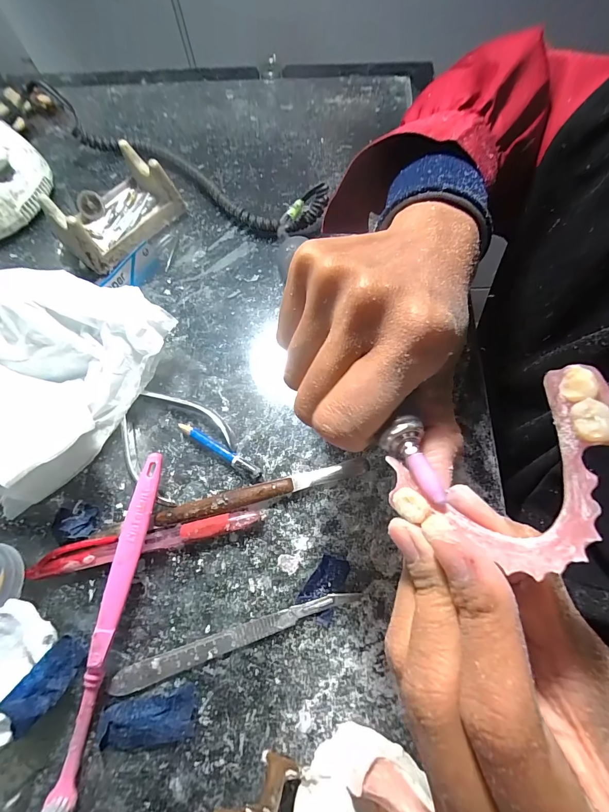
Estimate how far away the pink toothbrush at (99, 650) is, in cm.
18.4
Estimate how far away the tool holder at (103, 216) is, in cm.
29.5
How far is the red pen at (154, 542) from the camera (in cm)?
20.6
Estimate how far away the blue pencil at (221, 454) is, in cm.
22.8
